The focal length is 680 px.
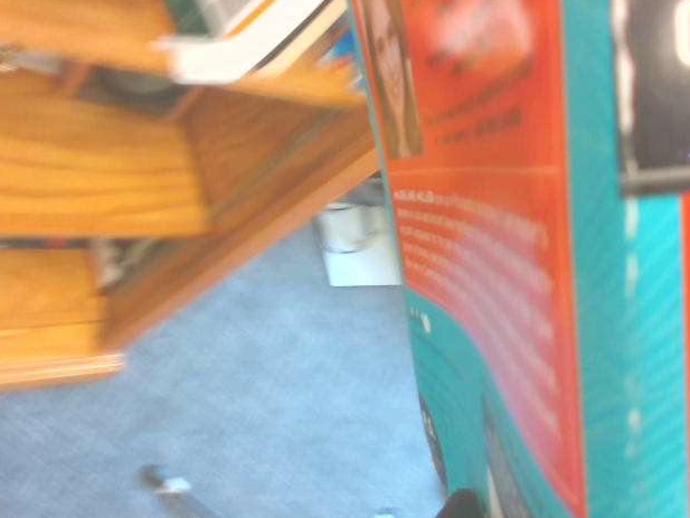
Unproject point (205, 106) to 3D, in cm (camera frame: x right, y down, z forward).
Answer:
(-20.0, -21.8, 97.2)

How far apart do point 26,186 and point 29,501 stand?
1.984 ft

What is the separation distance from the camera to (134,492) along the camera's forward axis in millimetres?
1216

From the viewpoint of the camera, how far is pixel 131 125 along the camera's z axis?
2.922 ft

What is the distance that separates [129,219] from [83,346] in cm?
41.3

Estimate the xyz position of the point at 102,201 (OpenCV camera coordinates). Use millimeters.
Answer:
(-294, -69, 828)

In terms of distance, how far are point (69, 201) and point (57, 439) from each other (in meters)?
0.553

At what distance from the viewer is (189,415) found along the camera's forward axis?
1.318 metres

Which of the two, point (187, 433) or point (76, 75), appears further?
point (187, 433)

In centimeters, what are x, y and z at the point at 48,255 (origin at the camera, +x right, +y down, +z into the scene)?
(-50.2, -0.6, 116.1)

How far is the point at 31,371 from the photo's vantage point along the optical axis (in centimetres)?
110.9

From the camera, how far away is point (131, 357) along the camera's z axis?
50.62 inches

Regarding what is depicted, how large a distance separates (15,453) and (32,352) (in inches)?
6.79

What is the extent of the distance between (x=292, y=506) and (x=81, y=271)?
0.624m

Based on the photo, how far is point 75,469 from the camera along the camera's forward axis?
1174 millimetres

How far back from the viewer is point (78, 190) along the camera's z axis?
2.663 ft

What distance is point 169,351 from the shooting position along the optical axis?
4.383 feet

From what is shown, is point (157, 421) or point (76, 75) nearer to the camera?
point (76, 75)

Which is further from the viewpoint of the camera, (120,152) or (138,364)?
(138,364)

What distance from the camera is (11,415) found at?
3.747 feet

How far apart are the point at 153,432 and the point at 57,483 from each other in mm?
182
